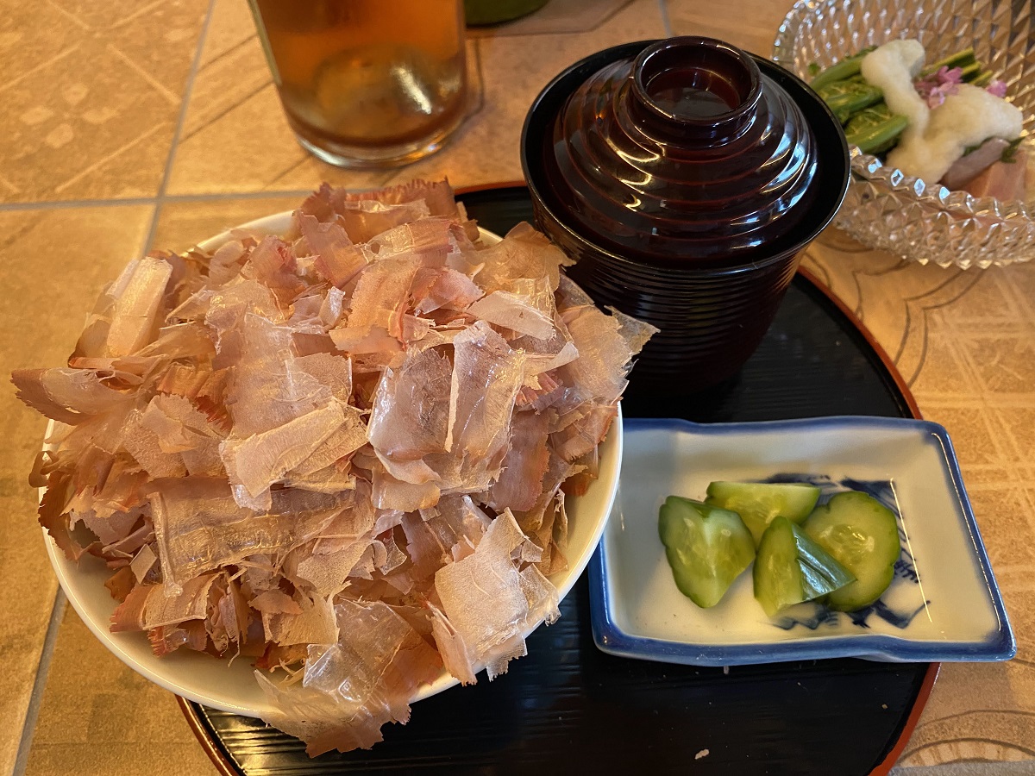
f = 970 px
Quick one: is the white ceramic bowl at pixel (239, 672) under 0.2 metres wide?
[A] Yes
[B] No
A
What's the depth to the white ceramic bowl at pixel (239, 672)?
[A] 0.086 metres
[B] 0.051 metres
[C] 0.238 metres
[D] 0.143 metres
C
